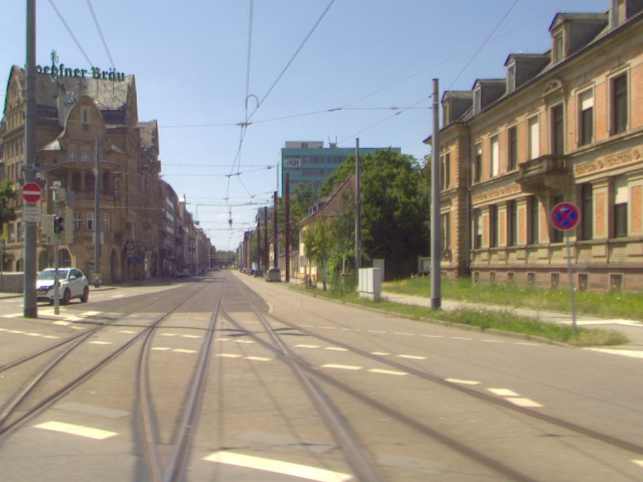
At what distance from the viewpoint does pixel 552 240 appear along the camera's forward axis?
3618cm

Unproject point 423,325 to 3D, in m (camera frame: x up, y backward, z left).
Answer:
(-2.37, -19.63, -2.85)

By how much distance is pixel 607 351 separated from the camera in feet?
46.3

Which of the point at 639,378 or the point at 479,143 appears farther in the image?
the point at 479,143

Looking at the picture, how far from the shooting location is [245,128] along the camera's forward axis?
1943 cm

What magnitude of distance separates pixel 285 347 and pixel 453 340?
14.6 ft

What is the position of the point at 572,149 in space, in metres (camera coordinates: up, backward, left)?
(4.20, -34.19, -11.84)

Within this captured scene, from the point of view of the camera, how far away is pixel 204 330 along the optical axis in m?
16.3

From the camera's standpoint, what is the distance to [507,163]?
41444 millimetres

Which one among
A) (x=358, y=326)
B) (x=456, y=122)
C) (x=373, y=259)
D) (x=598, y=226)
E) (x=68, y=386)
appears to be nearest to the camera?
(x=68, y=386)

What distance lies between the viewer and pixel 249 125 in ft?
64.2

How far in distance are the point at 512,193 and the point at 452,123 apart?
35.3 ft

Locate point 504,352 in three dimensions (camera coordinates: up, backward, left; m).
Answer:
(-2.09, -13.46, -3.49)

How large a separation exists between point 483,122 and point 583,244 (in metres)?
14.0

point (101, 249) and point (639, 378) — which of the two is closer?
point (639, 378)

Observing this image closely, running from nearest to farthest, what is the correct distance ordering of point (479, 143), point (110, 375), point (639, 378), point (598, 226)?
point (110, 375) < point (639, 378) < point (598, 226) < point (479, 143)

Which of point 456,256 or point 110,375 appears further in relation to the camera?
point 456,256

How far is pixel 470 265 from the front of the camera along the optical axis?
46674 millimetres

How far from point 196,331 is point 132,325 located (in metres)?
2.88

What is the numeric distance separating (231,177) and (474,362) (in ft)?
63.1

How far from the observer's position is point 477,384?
9229 mm

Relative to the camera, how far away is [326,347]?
42.4 feet

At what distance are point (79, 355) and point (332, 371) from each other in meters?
4.58
